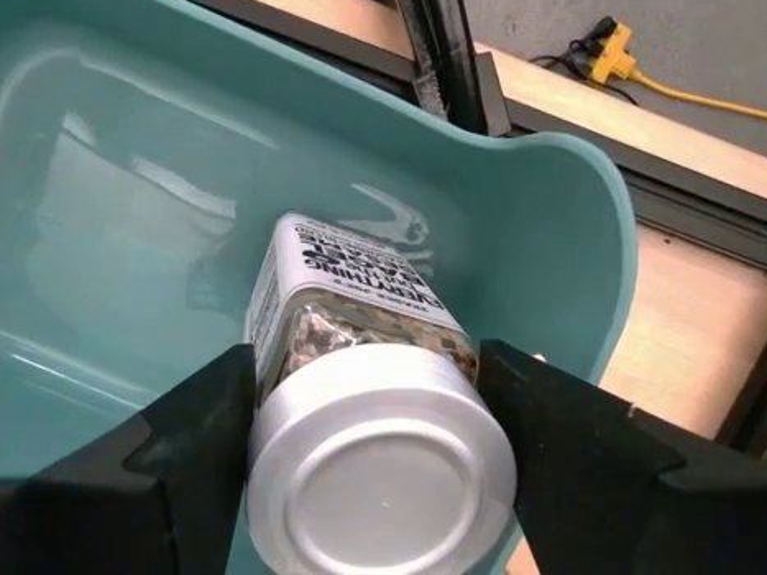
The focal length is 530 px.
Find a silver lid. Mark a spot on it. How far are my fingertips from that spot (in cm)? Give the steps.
Where the fingertips would meet: at (366, 372), depth ≈ 10.9 cm
Silver lid: at (383, 487), depth ≈ 8.2 cm
Ahead = object depth − fingertip depth = 8.2 − 10.9 = -2.7 cm
Right of the fingertips ≈ 0.0 cm
Down from the fingertips ≈ 1.3 cm
Distance = √(ahead² + right² + down²) = √((-2.7)² + 0.0² + 1.3²) = 3.0 cm
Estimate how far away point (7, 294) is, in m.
0.200
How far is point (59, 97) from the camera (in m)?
0.189
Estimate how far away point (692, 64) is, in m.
0.851
